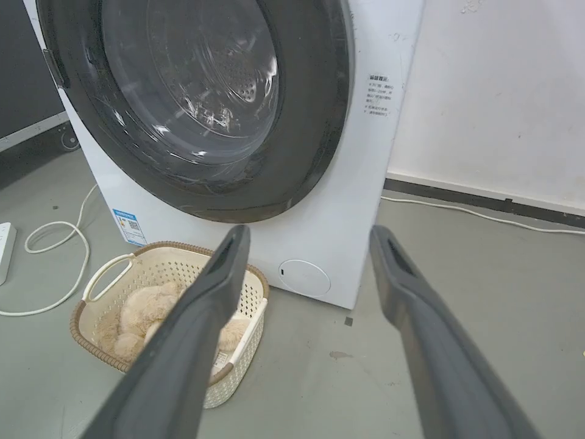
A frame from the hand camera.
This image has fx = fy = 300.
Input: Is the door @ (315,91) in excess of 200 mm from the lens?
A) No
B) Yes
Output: B
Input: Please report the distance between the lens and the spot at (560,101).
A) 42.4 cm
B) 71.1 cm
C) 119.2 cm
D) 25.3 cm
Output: B
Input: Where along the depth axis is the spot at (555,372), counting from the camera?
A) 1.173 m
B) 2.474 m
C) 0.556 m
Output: C
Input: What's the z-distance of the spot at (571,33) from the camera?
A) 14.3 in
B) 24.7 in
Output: B
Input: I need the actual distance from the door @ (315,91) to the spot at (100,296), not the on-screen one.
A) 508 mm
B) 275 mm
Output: A
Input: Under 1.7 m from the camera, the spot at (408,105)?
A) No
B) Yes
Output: B
